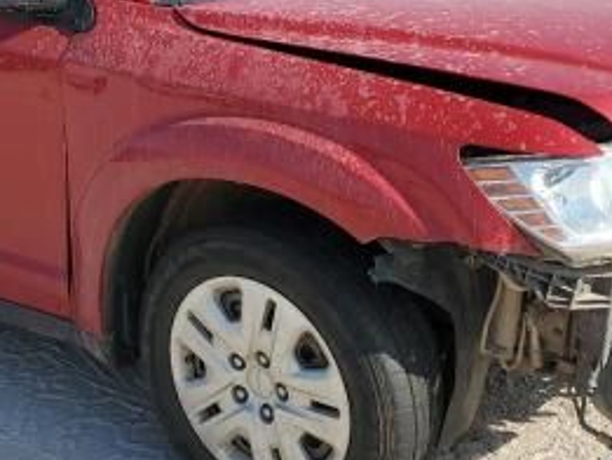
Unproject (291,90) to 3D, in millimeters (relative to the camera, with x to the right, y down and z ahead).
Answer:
(-32, -323, 2951)

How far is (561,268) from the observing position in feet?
8.97

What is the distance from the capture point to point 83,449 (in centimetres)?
373

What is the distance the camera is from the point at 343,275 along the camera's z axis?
299cm

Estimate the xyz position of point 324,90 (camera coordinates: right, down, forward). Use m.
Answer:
(0.04, -0.32, 2.91)

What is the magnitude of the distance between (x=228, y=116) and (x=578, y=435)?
4.84ft

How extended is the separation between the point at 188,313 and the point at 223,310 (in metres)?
0.10

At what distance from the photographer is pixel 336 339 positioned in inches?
118

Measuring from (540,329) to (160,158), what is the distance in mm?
979

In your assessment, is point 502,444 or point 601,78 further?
point 502,444

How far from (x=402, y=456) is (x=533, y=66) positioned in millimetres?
950

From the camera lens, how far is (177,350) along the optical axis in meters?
3.33

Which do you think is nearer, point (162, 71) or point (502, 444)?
point (162, 71)

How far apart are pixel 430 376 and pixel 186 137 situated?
80 centimetres

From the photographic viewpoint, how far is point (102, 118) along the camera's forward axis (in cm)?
327

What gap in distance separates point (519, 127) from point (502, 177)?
109mm

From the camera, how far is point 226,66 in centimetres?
306

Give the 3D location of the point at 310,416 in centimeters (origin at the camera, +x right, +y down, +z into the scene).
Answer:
(1, 45, 315)

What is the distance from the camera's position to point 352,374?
118 inches

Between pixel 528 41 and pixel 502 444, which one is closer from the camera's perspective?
pixel 528 41

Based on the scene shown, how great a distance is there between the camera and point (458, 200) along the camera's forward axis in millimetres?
2734
